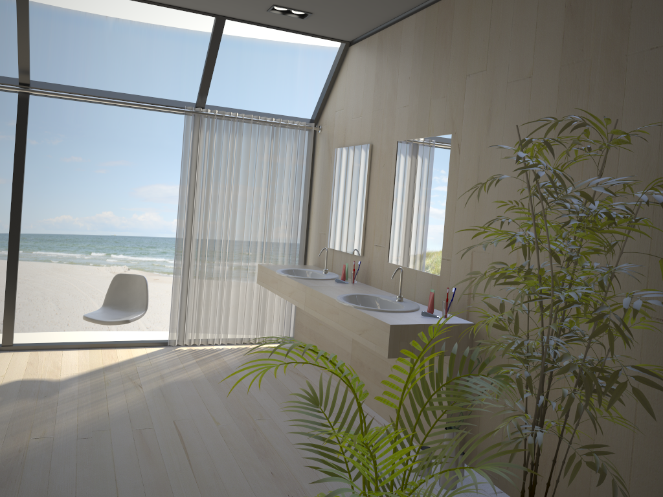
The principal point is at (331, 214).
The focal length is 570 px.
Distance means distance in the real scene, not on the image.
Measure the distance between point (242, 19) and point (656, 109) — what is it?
126 inches

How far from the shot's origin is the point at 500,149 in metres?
3.05

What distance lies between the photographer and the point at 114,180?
1440 cm

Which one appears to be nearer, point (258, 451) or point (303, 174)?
point (258, 451)

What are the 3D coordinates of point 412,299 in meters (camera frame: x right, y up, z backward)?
(0.53, -0.56, -3.76)

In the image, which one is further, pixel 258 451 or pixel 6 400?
pixel 6 400

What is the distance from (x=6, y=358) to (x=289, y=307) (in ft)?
7.64

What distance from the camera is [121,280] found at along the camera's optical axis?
4623 mm

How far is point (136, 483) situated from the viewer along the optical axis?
2670mm

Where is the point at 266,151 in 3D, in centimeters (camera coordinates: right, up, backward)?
(-59, 57, -524)

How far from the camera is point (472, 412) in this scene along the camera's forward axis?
3126 mm

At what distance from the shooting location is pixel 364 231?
442cm

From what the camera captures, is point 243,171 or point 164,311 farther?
point 164,311

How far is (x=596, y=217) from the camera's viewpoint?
1.76 m

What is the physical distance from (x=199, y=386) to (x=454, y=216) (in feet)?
7.13

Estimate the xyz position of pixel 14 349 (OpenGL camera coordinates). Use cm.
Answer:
(-253, -108, -457)

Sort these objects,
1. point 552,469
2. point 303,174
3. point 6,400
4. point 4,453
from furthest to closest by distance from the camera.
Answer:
1. point 303,174
2. point 6,400
3. point 4,453
4. point 552,469

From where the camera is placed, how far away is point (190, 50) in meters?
14.8

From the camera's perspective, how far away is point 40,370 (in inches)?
163

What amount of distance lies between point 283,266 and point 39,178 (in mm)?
10943

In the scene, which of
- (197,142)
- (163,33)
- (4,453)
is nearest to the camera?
(4,453)

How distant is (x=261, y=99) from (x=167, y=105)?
34.4 feet

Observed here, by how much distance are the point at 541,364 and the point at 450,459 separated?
1.15 m
